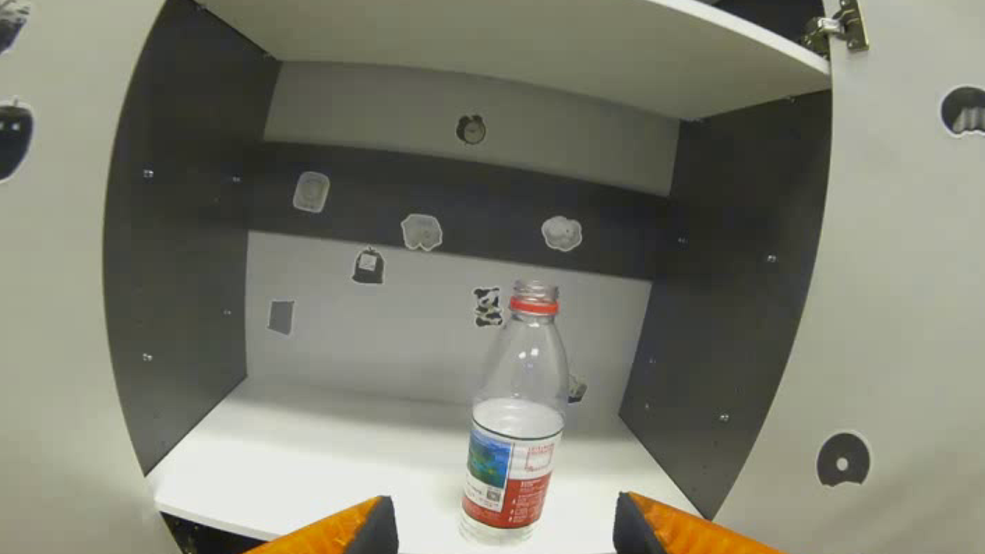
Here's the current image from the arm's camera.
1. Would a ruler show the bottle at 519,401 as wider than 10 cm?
No
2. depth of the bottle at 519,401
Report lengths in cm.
26.0 cm
